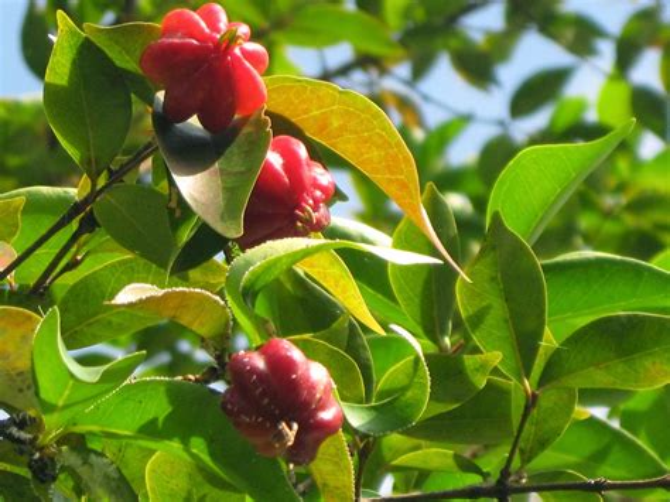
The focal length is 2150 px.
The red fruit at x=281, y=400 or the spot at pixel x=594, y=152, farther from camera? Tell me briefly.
The spot at pixel x=594, y=152 is farther.
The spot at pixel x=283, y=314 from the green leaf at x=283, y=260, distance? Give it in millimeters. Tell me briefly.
I'd say 41 mm.
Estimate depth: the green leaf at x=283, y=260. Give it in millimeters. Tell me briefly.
441 mm.
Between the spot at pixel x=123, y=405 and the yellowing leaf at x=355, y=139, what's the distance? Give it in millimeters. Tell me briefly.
Around 77 mm.
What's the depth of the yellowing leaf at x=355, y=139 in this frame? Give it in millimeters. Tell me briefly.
Roughly 465 mm from the viewpoint.
